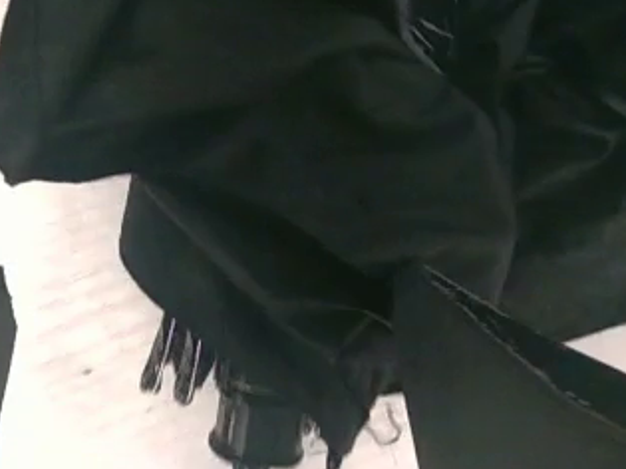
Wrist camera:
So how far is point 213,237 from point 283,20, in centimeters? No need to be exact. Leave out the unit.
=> 4
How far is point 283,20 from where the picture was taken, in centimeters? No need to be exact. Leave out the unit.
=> 12
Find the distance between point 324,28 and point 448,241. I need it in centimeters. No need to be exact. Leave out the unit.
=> 4
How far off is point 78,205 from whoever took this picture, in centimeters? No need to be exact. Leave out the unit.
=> 21
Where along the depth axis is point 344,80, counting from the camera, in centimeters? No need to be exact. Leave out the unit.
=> 13
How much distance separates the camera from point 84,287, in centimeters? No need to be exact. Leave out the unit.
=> 21
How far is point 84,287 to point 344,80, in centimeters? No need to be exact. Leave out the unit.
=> 11
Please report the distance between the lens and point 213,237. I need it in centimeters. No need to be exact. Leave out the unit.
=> 14
